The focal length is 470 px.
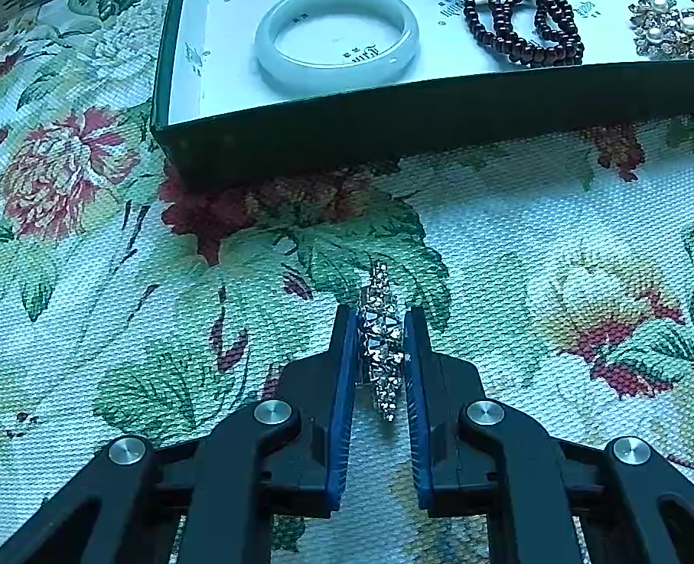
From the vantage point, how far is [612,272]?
0.443 ft

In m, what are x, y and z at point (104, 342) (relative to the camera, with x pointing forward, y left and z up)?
(0.136, 0.077, -0.022)

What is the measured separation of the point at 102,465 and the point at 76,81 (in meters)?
0.196

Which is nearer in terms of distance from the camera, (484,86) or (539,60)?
(484,86)

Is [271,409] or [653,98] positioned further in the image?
[653,98]

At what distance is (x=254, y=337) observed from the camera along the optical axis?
0.135 meters

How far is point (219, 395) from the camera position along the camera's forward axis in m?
0.129

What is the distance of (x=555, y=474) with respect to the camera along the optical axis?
6.6 centimetres

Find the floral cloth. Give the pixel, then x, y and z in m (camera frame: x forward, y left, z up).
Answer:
[74, 249], at (0.150, 0.098, 0.008)

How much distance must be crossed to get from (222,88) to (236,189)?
0.050 meters

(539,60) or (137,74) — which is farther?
(137,74)

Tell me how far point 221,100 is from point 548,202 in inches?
5.03

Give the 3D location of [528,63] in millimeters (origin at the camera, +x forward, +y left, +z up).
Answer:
(163, -72, 86)

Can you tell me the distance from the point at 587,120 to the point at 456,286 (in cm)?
8.5

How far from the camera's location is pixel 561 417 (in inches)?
4.69

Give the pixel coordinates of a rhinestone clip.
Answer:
[383, 350]

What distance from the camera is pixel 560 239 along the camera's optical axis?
0.141 m

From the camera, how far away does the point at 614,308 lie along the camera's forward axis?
13.0 cm

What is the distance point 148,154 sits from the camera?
165 millimetres
